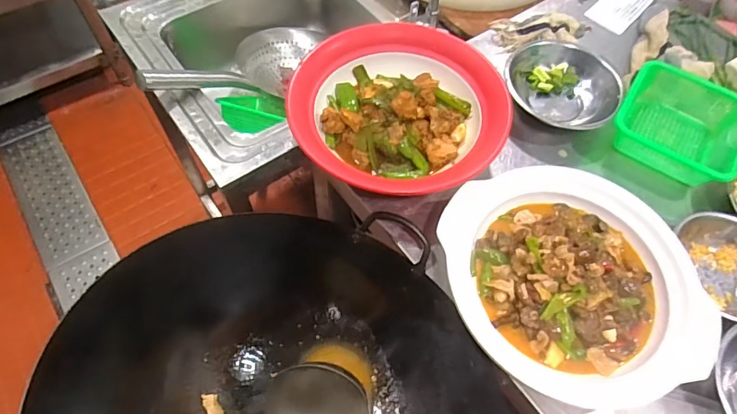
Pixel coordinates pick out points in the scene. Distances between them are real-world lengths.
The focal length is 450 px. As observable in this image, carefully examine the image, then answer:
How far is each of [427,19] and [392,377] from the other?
2.122ft

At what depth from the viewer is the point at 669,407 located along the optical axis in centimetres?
51.8

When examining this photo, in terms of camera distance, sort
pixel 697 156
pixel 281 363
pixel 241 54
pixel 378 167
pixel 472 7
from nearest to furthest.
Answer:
pixel 281 363, pixel 378 167, pixel 697 156, pixel 472 7, pixel 241 54

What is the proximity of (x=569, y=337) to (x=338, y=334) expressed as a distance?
0.28 metres

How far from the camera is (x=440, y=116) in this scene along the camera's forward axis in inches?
24.89

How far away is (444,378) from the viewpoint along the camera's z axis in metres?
0.55

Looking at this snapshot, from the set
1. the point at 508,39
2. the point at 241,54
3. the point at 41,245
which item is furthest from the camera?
the point at 41,245

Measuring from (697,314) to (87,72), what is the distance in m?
2.17

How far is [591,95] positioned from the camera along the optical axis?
2.404 feet

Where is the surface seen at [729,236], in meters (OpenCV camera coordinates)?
(0.489, 0.040, 0.614)

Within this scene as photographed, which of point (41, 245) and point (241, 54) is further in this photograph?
point (41, 245)

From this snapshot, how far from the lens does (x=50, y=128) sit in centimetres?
177.8

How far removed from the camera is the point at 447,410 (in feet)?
1.72

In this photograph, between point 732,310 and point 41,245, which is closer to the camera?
point 732,310

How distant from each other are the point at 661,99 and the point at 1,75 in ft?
7.05

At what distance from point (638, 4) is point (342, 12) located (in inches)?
24.64

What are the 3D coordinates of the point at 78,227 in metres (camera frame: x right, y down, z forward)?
(-0.982, 0.069, 1.531)

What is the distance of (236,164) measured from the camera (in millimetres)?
720

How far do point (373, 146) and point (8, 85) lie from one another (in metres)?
1.84

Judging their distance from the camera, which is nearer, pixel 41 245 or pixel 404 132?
pixel 404 132

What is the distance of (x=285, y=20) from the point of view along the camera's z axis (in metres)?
1.09

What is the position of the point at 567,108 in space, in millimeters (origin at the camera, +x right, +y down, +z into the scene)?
(333, -165, 755)

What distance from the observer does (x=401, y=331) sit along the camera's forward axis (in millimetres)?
586
